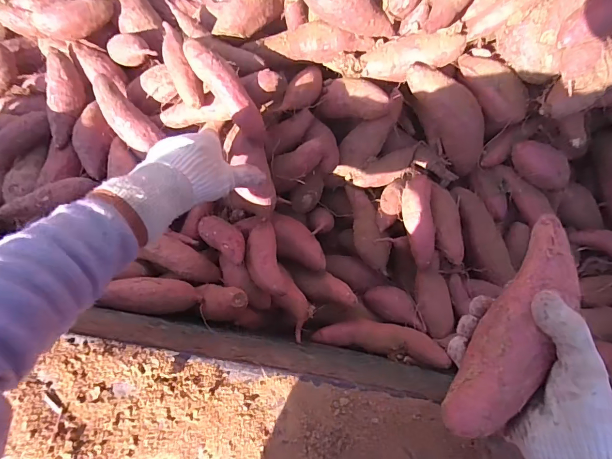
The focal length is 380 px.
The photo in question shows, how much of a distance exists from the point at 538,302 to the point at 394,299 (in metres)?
0.259

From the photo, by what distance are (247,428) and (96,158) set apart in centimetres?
43.6

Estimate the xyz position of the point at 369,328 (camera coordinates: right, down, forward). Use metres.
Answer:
(0.086, 0.133, 0.506)

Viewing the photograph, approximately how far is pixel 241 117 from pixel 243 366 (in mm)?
295

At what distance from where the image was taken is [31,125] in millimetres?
580

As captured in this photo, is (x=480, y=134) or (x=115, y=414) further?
(x=480, y=134)

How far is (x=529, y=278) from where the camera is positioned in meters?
0.295

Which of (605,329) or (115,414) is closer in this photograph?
(115,414)

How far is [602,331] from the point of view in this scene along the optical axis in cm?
50.0

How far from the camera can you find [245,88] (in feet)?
1.573

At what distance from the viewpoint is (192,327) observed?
43.9 centimetres

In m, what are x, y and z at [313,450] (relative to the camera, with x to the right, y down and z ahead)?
(0.006, 0.189, 0.323)

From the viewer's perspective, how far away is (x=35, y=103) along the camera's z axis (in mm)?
623

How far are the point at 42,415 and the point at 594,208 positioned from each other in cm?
74.1

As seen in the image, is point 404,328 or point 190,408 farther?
point 404,328

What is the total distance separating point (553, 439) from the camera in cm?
25.3

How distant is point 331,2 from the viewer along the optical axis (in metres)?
0.461

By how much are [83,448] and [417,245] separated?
1.332ft

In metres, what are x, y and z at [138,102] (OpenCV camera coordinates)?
(-0.242, -0.185, 0.556)

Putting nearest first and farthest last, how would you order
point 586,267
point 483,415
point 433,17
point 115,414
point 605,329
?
point 483,415, point 115,414, point 433,17, point 605,329, point 586,267

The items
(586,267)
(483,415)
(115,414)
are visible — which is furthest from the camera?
(586,267)

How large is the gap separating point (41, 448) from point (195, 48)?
437 millimetres

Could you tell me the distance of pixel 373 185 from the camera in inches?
21.76
